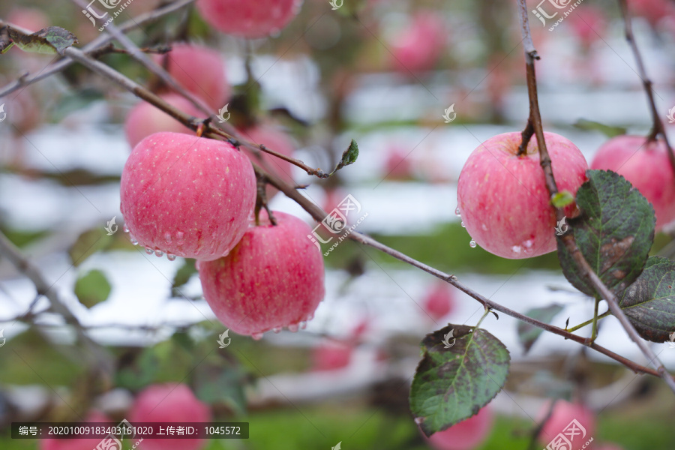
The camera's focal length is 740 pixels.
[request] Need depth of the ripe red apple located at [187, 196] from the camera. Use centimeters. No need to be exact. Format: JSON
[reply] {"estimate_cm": 44}
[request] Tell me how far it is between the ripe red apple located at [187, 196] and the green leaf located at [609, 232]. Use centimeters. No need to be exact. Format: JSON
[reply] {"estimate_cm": 25}
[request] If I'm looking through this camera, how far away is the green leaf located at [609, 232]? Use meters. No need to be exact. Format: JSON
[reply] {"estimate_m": 0.44}
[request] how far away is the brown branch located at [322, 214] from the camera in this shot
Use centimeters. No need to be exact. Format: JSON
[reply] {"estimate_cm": 46}
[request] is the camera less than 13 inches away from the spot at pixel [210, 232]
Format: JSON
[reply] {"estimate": false}
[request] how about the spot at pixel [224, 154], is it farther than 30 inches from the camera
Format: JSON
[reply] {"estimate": false}
